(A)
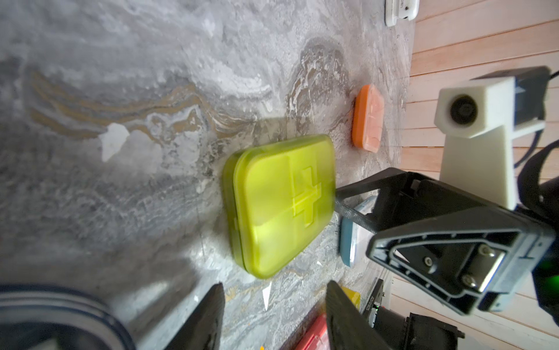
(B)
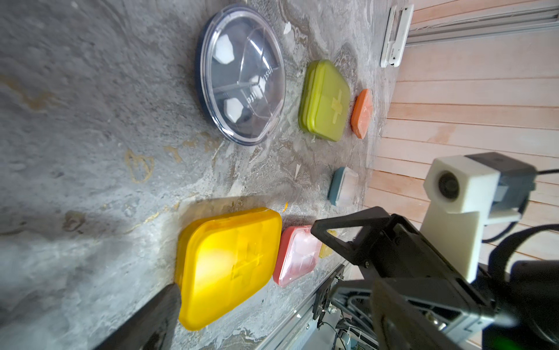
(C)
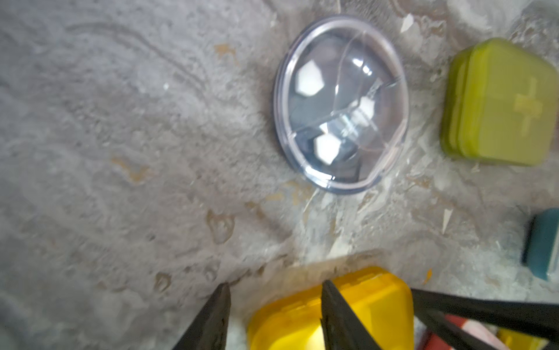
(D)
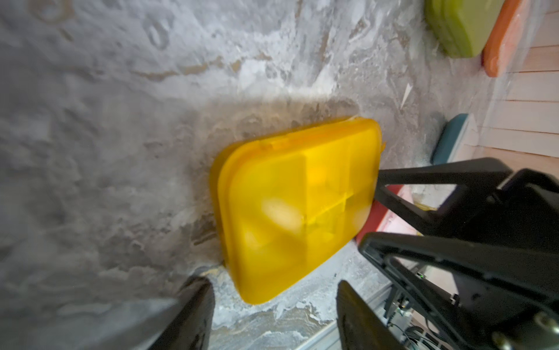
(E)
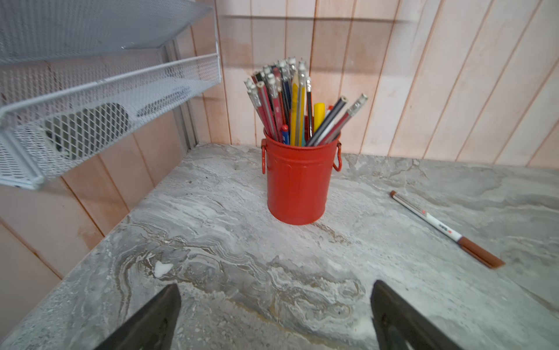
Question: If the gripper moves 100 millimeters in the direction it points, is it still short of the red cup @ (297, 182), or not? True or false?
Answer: True.

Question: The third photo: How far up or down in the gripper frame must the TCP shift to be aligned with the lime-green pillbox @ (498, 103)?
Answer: Up 73 millimeters.

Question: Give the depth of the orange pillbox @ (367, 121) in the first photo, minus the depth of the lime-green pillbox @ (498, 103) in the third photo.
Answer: 100 millimeters.

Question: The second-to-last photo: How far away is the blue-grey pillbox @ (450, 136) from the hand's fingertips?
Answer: 265 millimeters.

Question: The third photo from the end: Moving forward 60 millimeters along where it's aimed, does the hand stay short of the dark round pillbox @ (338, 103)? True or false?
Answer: False.

